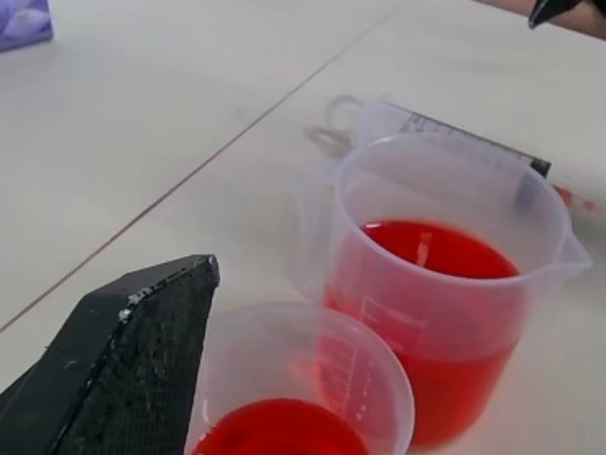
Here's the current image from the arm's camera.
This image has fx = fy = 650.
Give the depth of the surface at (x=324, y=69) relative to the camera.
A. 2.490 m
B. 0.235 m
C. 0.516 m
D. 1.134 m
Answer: C
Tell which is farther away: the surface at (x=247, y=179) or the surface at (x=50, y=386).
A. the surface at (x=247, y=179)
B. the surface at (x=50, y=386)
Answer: A
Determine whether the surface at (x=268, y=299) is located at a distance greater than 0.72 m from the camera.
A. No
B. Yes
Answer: A
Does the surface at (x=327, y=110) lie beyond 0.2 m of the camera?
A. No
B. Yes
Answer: B
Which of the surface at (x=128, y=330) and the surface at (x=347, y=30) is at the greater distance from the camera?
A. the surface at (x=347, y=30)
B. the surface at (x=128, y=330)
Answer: A
